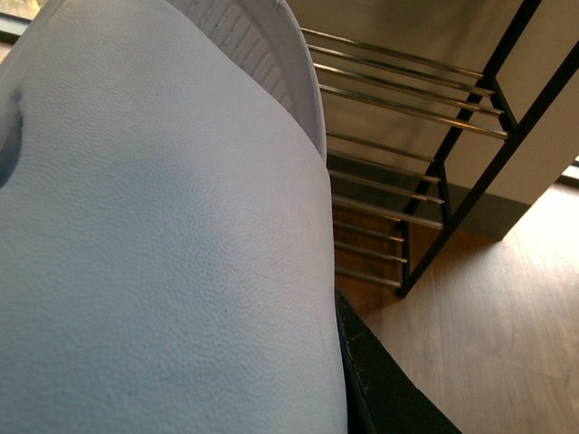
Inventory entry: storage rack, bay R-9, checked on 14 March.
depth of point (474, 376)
24 inches
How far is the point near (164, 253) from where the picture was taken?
2 inches
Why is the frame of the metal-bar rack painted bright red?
The rack's frame isn't red; it is black.
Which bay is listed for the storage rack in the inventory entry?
Bay R-9
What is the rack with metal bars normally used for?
It is normally used for holding or storing things, such as shoes, on its tiers.
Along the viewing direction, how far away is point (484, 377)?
24 inches
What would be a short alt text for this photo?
Pale leathery surface in front of a metal-bar rack
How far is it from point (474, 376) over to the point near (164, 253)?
27 inches
